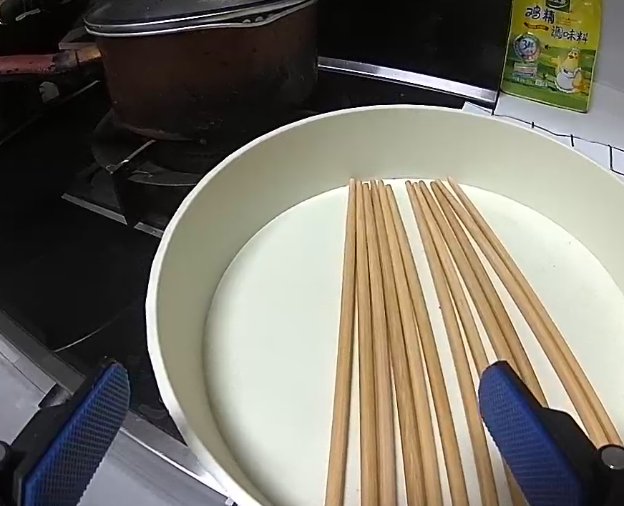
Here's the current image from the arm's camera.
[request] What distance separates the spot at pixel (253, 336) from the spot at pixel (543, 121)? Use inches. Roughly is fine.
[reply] My estimate is 17 inches.
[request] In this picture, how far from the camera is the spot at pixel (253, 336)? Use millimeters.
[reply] I'd say 226 millimeters.
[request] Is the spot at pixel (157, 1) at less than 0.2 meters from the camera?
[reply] nope
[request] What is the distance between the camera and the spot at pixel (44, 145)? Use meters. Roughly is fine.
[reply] Estimated at 0.44 meters.
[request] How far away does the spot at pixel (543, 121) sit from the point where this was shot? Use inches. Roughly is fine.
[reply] The camera is 18 inches from the spot at pixel (543, 121).
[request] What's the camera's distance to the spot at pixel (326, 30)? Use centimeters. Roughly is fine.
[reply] Roughly 53 centimeters.
